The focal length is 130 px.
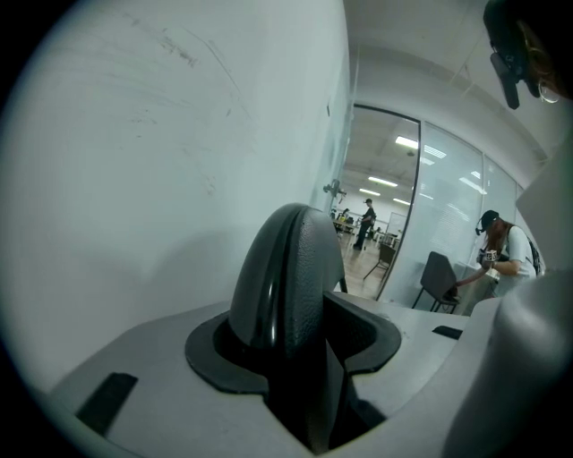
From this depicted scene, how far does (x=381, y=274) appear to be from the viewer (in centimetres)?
237.5

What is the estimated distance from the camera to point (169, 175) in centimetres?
11.1

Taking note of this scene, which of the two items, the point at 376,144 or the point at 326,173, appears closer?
the point at 326,173

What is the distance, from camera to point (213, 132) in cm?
13.9

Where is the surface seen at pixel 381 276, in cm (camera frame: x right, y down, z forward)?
(177.6, 94.6, 223.5)

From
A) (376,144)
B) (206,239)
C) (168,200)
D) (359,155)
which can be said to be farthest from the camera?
(359,155)

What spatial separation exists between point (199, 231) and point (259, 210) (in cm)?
15.1

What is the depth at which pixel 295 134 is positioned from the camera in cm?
35.2

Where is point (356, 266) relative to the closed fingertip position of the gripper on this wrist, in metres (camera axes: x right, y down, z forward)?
(1.378, 0.738, 2.467)

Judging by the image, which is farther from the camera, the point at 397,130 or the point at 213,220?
the point at 397,130

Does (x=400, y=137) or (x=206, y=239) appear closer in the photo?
(x=206, y=239)

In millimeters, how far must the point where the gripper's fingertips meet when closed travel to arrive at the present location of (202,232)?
155

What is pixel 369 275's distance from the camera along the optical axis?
2.182 meters

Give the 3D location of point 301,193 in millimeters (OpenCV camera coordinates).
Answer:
(49, -145, 559)

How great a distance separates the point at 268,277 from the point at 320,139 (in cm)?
73.8

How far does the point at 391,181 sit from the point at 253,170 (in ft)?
18.678

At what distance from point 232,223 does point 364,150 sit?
5.170m

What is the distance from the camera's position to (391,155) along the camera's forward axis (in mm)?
3358

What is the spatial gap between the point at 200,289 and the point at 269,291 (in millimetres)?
197

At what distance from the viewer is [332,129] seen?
2.534 ft

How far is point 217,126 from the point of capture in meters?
0.139

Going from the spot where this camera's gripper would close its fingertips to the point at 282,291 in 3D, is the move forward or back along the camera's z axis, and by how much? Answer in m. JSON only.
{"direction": "back", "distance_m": 0.042}

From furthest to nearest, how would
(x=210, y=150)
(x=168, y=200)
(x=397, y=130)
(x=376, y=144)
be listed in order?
1. (x=376, y=144)
2. (x=397, y=130)
3. (x=210, y=150)
4. (x=168, y=200)

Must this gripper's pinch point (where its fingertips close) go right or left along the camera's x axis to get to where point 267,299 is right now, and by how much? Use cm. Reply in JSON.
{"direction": "left", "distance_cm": 1.9}

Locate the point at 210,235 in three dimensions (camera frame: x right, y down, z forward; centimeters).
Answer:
(-12.1, 1.2, 19.0)

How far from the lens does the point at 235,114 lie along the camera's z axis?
0.155 m

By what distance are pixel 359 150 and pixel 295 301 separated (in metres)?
5.242
